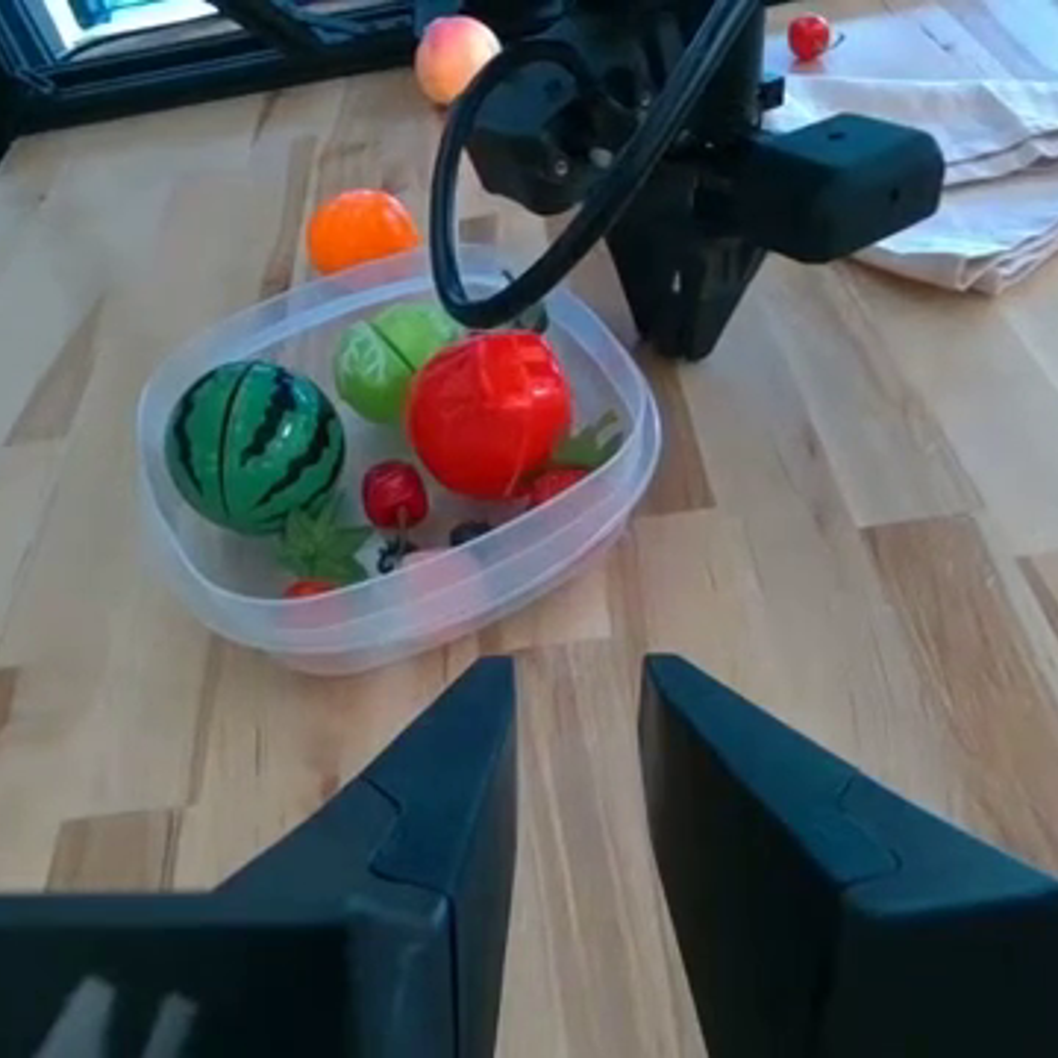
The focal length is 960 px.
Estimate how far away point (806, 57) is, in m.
0.560
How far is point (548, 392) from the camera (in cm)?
31.0
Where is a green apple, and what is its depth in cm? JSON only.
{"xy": [398, 360], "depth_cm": 33.8}
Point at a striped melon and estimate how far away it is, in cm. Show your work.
Pixel: (257, 436)
Opposite edges: (174, 410), (334, 484)
Apparent size = sqrt((334 - 174)^2 + (484 - 410)^2) = 176 px
Real size ≈ 5.7 cm
Depth = focal length * real size / apparent size = 960 * 5.7 / 176 = 31.1 cm
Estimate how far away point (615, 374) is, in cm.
32.4
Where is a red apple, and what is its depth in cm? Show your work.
Pixel: (489, 412)
Opposite edges: (427, 471), (552, 347)
Apparent size = sqrt((552 - 427)^2 + (471 - 347)^2) = 176 px
Real size ≈ 5.8 cm
Depth = focal length * real size / apparent size = 960 * 5.8 / 176 = 31.6 cm
